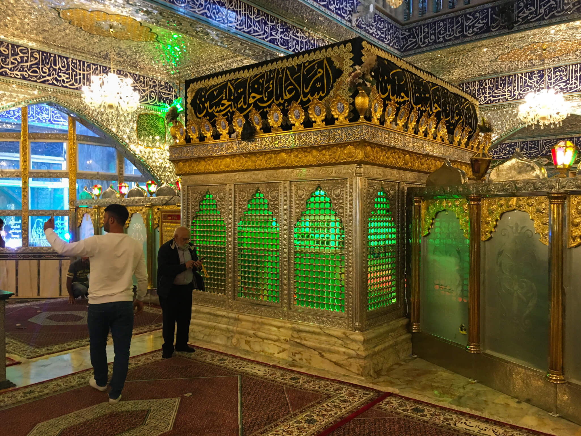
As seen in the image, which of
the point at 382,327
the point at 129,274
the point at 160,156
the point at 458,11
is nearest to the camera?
the point at 129,274

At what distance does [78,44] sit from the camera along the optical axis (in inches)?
273

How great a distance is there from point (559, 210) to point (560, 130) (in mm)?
10061

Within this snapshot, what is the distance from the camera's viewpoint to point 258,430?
7.72 feet

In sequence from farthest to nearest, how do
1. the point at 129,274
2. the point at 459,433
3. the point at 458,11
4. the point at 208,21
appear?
1. the point at 458,11
2. the point at 208,21
3. the point at 129,274
4. the point at 459,433

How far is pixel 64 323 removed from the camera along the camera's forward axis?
4984 millimetres

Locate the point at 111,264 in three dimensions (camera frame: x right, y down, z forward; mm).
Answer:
(-1055, 271, 2695)

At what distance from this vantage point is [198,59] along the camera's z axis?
7.82m

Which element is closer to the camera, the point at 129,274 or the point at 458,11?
the point at 129,274

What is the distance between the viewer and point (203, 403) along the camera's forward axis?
8.86 feet

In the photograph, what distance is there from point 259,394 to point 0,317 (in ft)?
6.02

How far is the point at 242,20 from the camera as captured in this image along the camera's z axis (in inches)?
238

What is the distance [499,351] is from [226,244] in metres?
2.27

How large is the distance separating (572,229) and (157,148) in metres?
7.37

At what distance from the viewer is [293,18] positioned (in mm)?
6598

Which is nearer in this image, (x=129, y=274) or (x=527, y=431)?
(x=527, y=431)

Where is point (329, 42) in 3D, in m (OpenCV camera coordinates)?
(0.63, -2.87, 7.50)

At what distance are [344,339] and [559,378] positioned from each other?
4.33 ft

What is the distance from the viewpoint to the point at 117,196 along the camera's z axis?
24.4ft

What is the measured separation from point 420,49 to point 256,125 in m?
5.18

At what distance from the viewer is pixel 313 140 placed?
338 centimetres

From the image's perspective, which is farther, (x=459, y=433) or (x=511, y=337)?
(x=511, y=337)

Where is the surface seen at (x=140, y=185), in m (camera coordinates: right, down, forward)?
(-3.10, -0.67, 9.47)
